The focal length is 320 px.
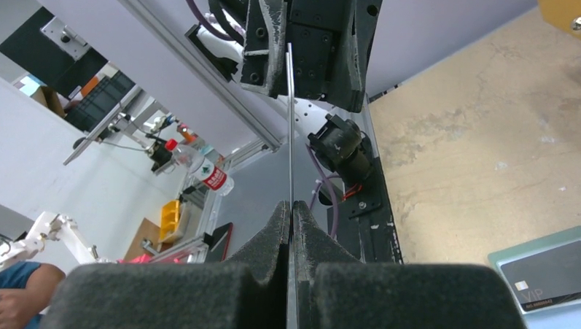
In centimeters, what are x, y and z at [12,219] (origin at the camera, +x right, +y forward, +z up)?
(-188.8, 214.5, -37.2)

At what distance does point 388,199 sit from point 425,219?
0.279 ft

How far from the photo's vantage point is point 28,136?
7.911 feet

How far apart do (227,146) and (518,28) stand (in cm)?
89.8

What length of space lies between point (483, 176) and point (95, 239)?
2.806 m

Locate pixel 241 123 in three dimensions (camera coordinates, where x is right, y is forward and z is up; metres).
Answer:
(-0.160, 1.047, 0.133)

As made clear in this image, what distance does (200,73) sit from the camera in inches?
33.61

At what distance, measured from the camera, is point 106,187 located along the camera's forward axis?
108.17 inches

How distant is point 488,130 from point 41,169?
289.6cm

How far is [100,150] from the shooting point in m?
2.843

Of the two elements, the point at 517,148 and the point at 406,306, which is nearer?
the point at 406,306

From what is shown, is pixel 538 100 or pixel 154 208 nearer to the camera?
pixel 538 100

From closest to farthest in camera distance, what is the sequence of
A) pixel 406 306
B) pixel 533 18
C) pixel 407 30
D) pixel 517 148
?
pixel 406 306
pixel 517 148
pixel 533 18
pixel 407 30

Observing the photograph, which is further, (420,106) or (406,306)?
(420,106)

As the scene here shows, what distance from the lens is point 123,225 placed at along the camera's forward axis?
2.733 metres

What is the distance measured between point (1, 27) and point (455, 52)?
3.404m

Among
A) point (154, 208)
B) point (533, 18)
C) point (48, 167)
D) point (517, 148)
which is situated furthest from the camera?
point (154, 208)

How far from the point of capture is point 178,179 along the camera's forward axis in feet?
11.299

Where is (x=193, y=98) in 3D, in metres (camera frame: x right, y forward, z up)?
(-0.302, 0.993, 0.206)

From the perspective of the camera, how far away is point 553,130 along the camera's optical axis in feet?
1.472

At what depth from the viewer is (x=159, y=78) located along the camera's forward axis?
3.132 ft

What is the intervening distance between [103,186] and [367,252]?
2816mm

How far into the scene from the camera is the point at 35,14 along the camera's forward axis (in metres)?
1.018
